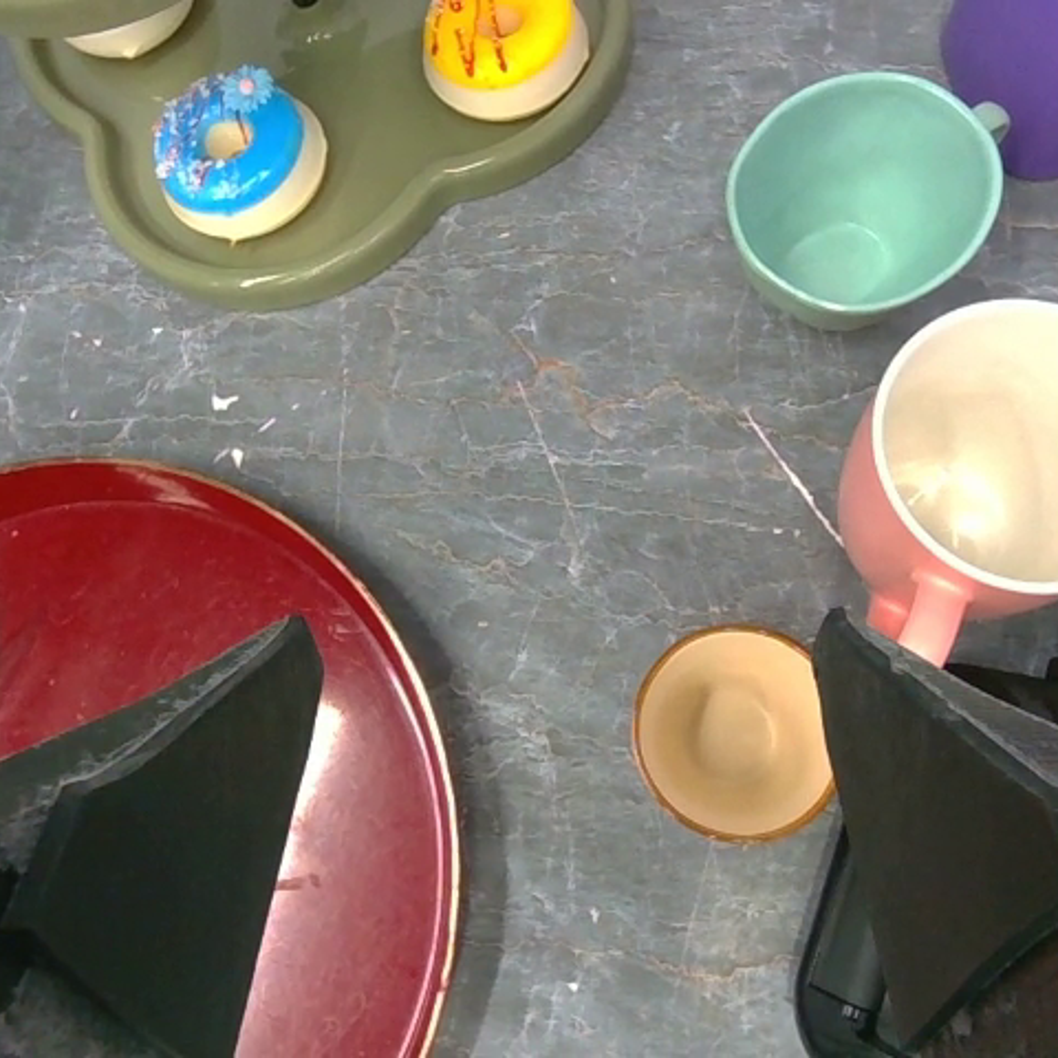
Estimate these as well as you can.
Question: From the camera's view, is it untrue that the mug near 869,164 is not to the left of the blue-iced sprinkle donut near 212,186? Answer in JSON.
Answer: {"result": "no"}

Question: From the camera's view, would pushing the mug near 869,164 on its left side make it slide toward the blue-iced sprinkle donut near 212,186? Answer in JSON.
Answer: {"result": "no"}

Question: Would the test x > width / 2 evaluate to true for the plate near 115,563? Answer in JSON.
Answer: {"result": "no"}

